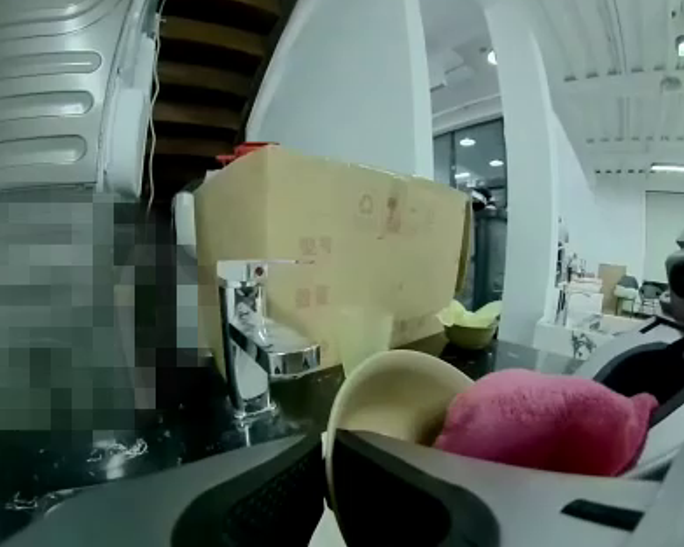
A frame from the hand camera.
So how far is the point at <466, 114> from the point at <401, 289> (inches)? Just the number. -> 178.6
How far does the point at <466, 114> lie from the point of view of this shot (inches)? Just the number. -> 146.9
Could you estimate how far the point at <380, 159> is from the camera (inches)? Just the number. -> 35.7
How much distance separates the camera from the point at <389, 297> (inches)? Just the number. -> 19.3
If I'm looking through this camera, how far away is the point at <247, 53> (inches)? Just the number. -> 49.1
